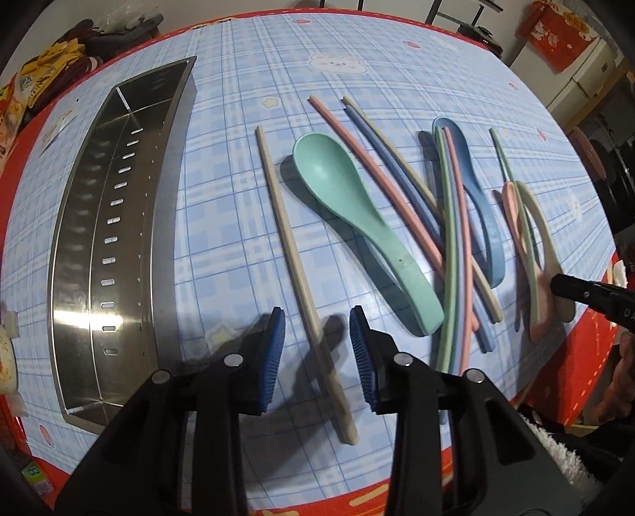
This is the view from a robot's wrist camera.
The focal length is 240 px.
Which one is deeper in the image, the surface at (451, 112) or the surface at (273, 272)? Of the surface at (273, 272) and the surface at (451, 112), the camera is farther from the surface at (451, 112).
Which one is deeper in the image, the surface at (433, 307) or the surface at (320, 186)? Of the surface at (320, 186) and the surface at (433, 307), the camera is farther from the surface at (320, 186).
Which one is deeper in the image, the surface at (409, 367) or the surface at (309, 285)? Of the surface at (309, 285) and the surface at (409, 367), the camera is farther from the surface at (309, 285).
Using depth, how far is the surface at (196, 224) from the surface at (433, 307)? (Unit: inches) The distance of the surface at (196, 224) from the surface at (433, 307) is about 6.0 in.
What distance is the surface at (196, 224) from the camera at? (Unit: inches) From where the picture was taken, the surface at (196, 224) is about 5.6 in away.
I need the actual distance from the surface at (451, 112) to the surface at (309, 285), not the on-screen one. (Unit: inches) The vector from the surface at (451, 112) to the surface at (309, 285) has a length of 9.6 in.
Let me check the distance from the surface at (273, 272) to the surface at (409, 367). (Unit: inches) Straight-line distance, the surface at (273, 272) to the surface at (409, 367): 3.7 in.
